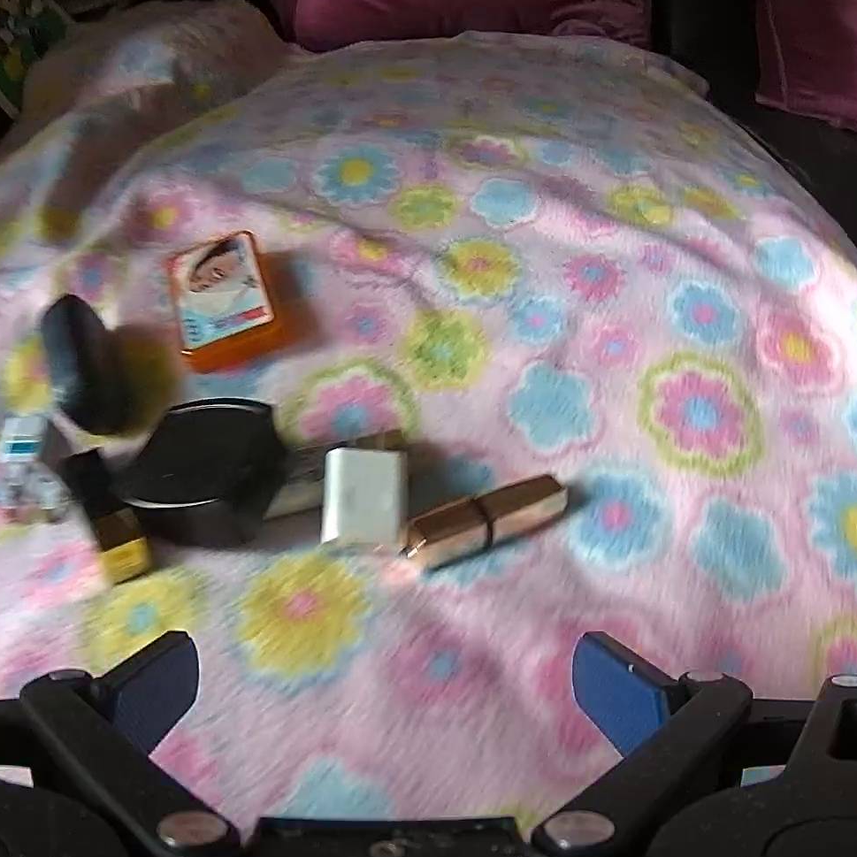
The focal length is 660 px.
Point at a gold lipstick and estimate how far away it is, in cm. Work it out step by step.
Location: (454, 530)
Edge pixels: (403, 549), (566, 491)
Apparent size = sqrt((566 - 403)^2 + (549 - 491)^2) = 173 px
Actual size: about 7.5 cm
Depth = focal length * actual size / apparent size = 660 * 7.5 / 173 = 28.6 cm
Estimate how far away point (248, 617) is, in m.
0.245
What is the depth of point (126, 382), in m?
0.345
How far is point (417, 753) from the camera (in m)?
0.209
